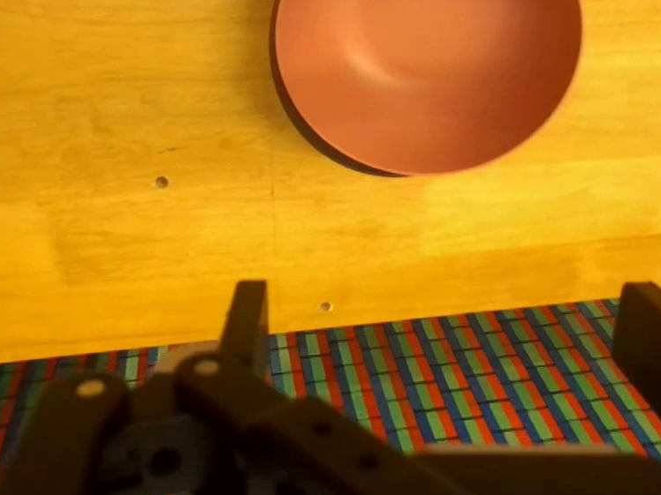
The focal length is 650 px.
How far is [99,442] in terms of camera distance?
96 mm

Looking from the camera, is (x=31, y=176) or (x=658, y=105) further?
(x=658, y=105)

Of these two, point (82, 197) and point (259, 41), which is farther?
point (82, 197)

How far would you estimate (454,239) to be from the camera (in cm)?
53.6

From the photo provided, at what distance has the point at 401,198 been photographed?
19.94 inches

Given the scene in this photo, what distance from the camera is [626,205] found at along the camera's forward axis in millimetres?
549

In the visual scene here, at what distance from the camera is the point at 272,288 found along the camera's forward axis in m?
0.53

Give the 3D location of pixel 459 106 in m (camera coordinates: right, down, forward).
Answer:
(0.089, -0.098, 0.447)

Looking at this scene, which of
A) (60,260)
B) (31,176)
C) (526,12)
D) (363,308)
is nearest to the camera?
(526,12)

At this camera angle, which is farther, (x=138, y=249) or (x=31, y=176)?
(x=138, y=249)

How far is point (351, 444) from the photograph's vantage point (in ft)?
0.29

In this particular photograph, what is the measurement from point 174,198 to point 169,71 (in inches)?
3.74

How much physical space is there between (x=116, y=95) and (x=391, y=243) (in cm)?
23.8

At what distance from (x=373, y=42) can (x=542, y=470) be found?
1.245ft

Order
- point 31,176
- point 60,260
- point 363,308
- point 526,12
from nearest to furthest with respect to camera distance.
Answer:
point 526,12 → point 31,176 → point 60,260 → point 363,308

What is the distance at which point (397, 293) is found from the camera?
554 mm

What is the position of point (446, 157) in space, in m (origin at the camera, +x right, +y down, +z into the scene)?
(0.077, -0.060, 0.431)

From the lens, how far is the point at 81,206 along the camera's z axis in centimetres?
46.2

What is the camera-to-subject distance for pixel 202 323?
535 mm

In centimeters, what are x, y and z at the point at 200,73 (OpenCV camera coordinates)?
(-8.7, -11.6, 42.7)

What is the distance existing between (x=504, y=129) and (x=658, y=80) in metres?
0.15

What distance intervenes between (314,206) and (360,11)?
0.485 ft

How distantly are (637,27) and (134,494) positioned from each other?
1.573 feet
